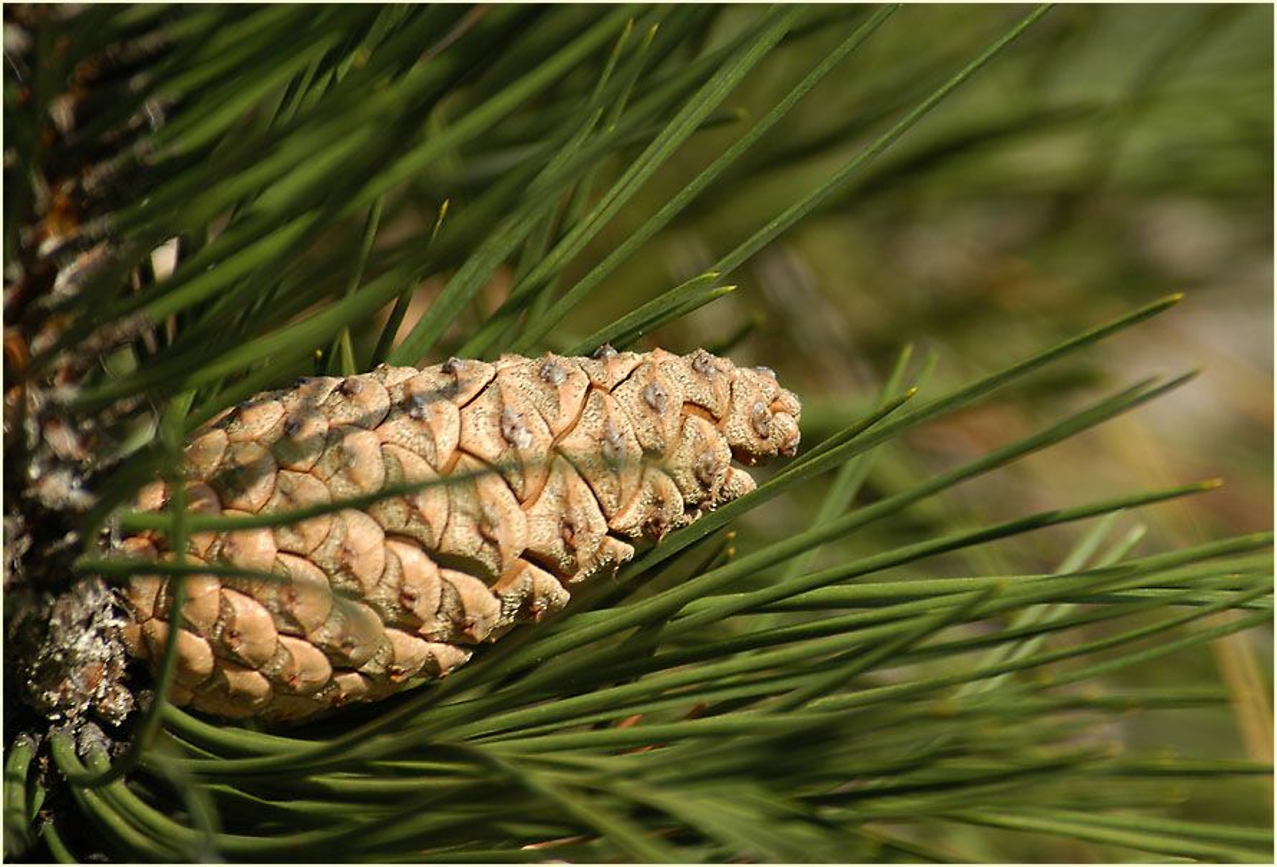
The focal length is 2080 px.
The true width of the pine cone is 2.8 cm.
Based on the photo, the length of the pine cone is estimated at 6.8 cm.
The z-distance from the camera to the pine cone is 20.2 cm.
